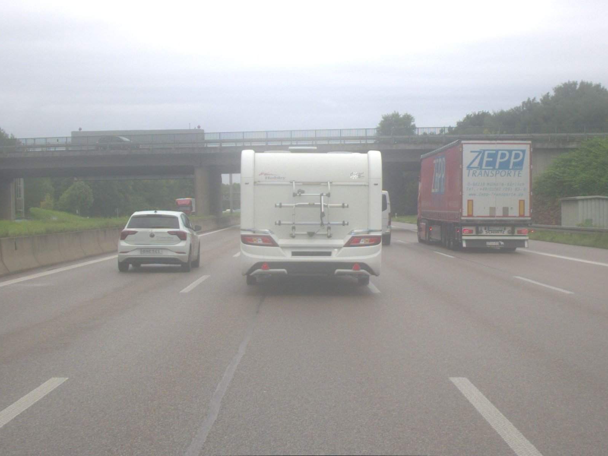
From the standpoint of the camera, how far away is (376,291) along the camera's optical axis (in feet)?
69.2

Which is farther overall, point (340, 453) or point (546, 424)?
point (546, 424)

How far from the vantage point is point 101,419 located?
933 cm

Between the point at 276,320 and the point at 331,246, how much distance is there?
11.7 feet

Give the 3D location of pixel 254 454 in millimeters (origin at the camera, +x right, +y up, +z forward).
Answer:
(-310, -1397, 8094)

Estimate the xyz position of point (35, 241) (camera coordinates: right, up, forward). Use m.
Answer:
(-6.46, -0.33, 31.36)

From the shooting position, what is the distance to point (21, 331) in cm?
1557

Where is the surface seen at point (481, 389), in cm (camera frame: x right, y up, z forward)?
(151, -136, 1103)

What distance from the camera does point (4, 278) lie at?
27058mm

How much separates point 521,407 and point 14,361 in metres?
5.27

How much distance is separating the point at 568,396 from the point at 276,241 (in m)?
10.9

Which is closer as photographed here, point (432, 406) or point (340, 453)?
point (340, 453)

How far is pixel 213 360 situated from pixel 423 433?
4.59 m

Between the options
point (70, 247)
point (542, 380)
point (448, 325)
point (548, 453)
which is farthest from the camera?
point (70, 247)

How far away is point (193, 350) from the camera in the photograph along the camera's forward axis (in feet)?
45.9

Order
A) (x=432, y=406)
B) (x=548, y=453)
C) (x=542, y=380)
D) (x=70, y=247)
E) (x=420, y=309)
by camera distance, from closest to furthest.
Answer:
(x=548, y=453), (x=432, y=406), (x=542, y=380), (x=420, y=309), (x=70, y=247)

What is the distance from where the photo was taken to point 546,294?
2375cm

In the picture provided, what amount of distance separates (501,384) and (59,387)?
381 cm

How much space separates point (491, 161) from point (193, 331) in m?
29.8

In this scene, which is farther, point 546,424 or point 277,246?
point 277,246

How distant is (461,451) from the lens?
323 inches

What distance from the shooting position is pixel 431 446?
8466 mm

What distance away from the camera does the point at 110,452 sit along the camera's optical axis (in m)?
8.12
